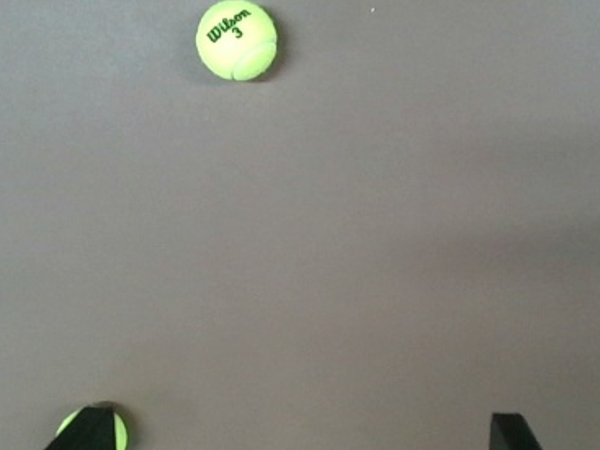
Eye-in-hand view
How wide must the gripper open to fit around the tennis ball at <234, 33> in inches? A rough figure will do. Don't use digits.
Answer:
Three inches
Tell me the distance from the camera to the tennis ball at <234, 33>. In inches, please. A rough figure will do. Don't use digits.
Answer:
Twenty-one inches
